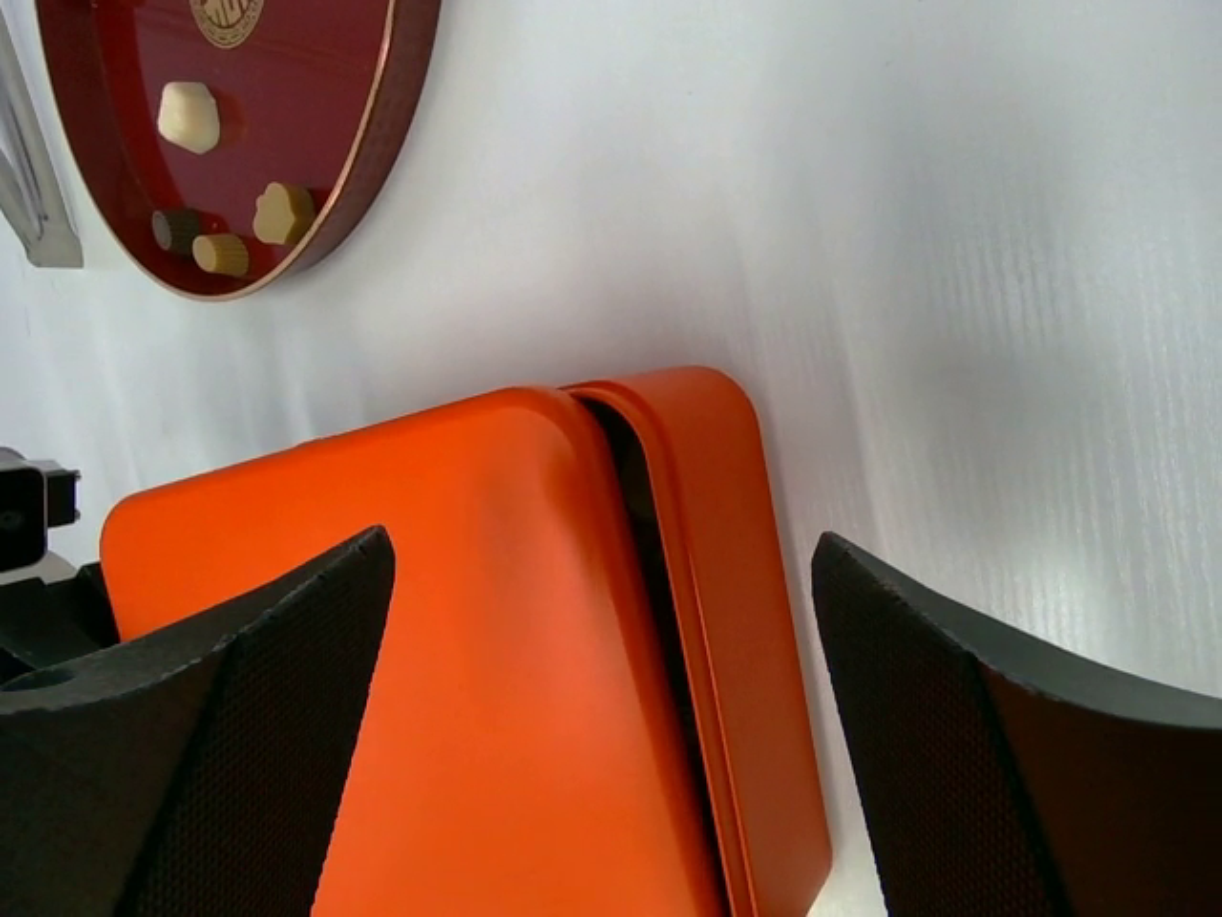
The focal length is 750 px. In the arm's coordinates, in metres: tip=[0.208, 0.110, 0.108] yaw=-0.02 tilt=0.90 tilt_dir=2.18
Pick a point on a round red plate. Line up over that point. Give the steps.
Round red plate: at (316, 81)
Going straight down, the gripper lands at: (797, 470)
Error right in the image ≈ -0.218 m
Error up in the image ≈ 0.142 m
Image right, in the arm's axes = (cos(yaw), sin(yaw)) = (cos(-0.02), sin(-0.02)) = (1.000, -0.020)
Image up, in the arm's axes = (-sin(yaw), cos(yaw)) = (0.020, 1.000)
Move = error right × image right + error up × image up = -0.218 × (1.000, -0.020) + 0.142 × (0.020, 1.000) = (-0.215, 0.146) m
New position = tip + move = (0.208, 0.110) + (-0.215, 0.146) = (-0.007, 0.256) m
Length of the move = √((-0.215)² + 0.146²) = 0.260 m
Lined up before the move (within 0.02 m)? 0.260 ≥ 0.02, so no
